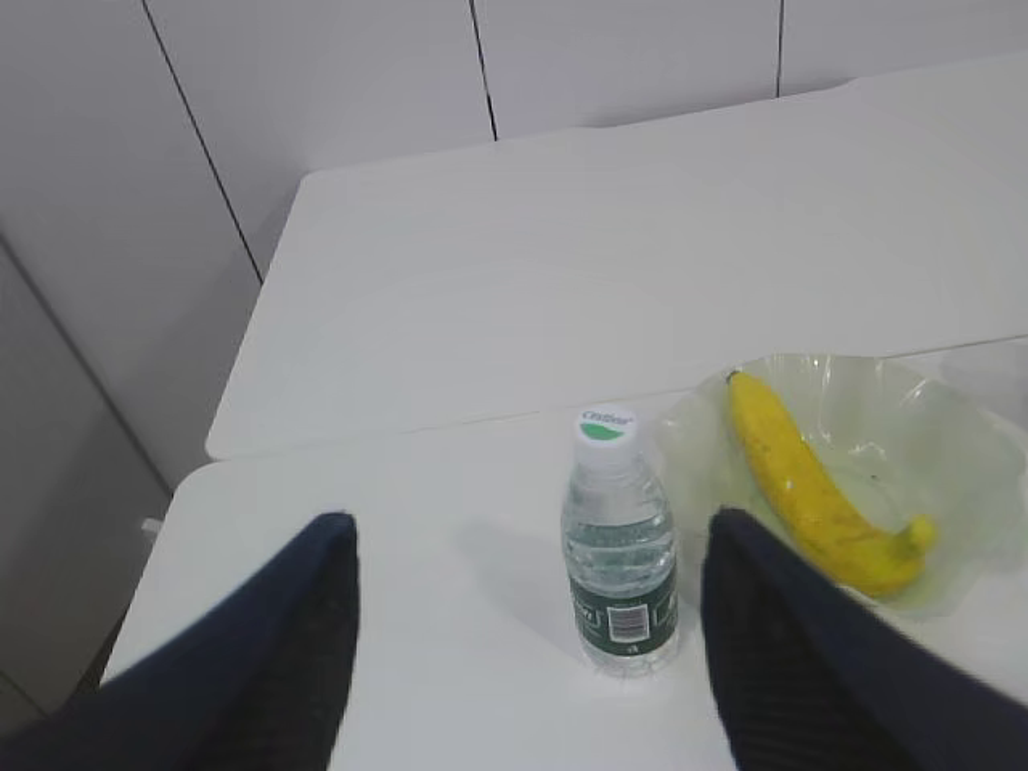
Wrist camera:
Query: If a gripper carried one of them right in front of its camera, which would leave less of the scene visible, the bottle @ (619, 529) or the white cap @ (604, 426)?
Result: the bottle
Query: Starting at the bottle @ (619, 529) in the picture, which horizontal direction leads toward the banana @ (864, 558), left or right?
Result: right
Query: Which item needs a wide doorway for the arm to carry it through, the white cap @ (604, 426) or the bottle @ (619, 529)?
Result: the bottle
Query: If the banana @ (864, 558) were exchanged with the bottle @ (619, 529), would the banana @ (864, 558) have to travel rightward in the camera's view?
Result: no
Query: If the items were numbered upward starting from the bottom of the picture, which of the white cap @ (604, 426) or the banana @ (864, 558) gets the larger number?
Result: the white cap
